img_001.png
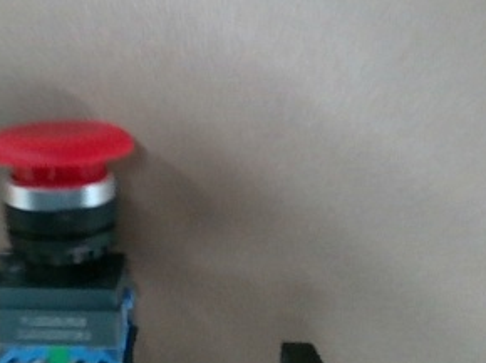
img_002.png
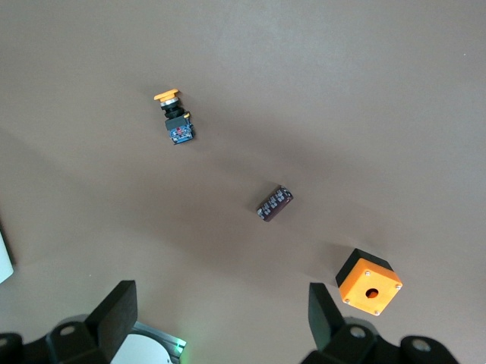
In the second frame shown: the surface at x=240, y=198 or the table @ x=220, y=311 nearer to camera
The surface at x=240, y=198
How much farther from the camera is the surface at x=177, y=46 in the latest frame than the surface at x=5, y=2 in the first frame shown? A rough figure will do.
27 cm
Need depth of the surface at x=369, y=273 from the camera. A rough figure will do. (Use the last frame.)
Around 48 cm
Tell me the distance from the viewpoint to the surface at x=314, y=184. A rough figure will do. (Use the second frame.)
Around 50 cm
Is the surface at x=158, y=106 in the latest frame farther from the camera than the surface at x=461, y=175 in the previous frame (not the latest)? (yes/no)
Yes
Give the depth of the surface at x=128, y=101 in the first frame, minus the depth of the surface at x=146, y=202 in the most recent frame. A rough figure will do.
-36 cm
